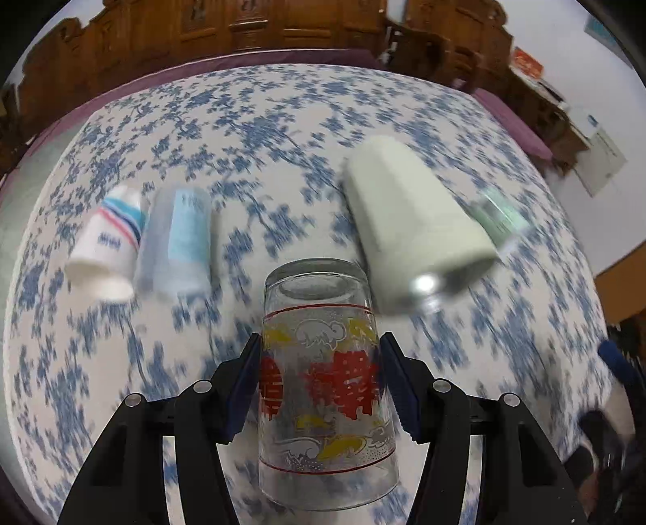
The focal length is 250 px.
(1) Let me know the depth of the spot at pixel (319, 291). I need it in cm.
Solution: 10.3
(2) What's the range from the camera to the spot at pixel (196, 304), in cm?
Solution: 17.5
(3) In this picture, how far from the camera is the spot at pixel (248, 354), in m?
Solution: 0.092
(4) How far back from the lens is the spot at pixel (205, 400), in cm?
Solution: 6.3
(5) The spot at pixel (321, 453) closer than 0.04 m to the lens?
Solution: Nope
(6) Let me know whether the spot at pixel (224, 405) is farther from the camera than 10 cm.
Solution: Nope
